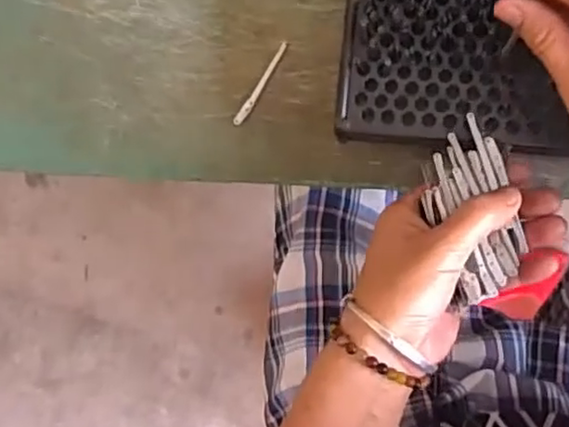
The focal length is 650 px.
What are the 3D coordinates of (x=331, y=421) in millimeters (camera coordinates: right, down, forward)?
(24, 108, 333)

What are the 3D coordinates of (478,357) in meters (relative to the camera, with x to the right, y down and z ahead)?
(0.146, 0.108, 0.482)

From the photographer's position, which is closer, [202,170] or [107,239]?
[202,170]

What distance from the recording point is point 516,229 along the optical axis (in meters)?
0.35

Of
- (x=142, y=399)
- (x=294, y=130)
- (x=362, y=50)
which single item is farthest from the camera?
(x=142, y=399)

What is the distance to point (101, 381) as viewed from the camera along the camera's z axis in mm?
1160

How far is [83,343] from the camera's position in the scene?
3.824 feet

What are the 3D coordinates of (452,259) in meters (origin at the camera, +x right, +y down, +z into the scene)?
(0.086, 0.023, 0.327)

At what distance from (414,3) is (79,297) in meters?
0.96

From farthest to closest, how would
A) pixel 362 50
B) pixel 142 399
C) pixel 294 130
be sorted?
pixel 142 399 → pixel 294 130 → pixel 362 50

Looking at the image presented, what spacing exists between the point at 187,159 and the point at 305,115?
0.296ft

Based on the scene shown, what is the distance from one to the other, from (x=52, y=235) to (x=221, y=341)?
36.3 centimetres

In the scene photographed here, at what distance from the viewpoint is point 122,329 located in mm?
1162

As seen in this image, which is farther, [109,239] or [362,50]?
[109,239]

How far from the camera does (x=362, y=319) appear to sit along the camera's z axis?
0.33 meters

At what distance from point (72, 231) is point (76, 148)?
728 millimetres

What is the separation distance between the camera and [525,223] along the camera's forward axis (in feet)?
1.17

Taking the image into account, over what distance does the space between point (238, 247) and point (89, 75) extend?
66.0 cm

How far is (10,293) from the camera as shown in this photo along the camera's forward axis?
118.4 centimetres

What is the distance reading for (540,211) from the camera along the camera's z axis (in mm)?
348

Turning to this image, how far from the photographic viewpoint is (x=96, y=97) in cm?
47.5

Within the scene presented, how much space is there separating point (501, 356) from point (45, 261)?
0.92m
